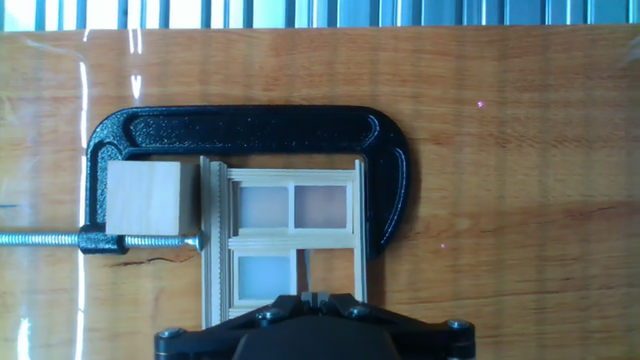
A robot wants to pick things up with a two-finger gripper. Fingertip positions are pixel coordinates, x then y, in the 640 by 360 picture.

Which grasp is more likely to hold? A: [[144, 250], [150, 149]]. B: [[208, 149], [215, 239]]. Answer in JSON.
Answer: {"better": "A", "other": "slips"}

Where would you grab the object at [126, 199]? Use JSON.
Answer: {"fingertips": [[155, 247], [175, 153]]}

